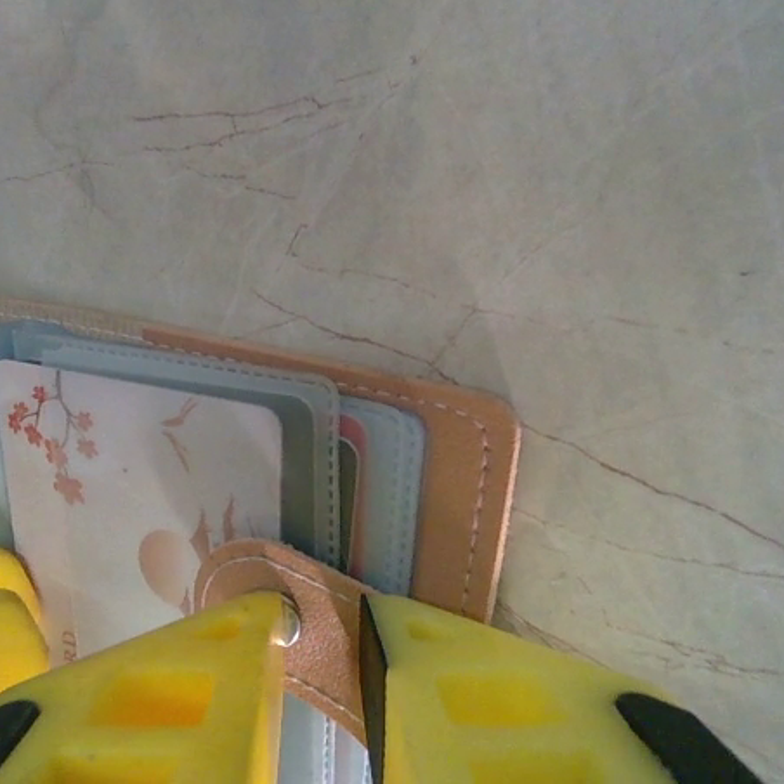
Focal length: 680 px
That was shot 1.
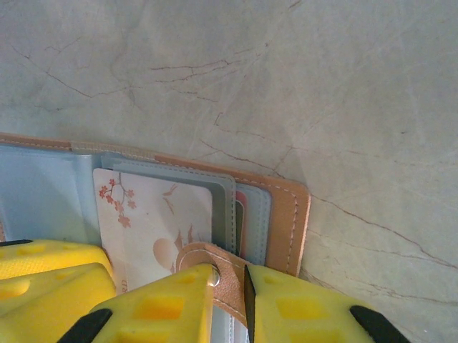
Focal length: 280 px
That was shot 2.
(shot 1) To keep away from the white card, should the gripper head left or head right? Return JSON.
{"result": "right"}
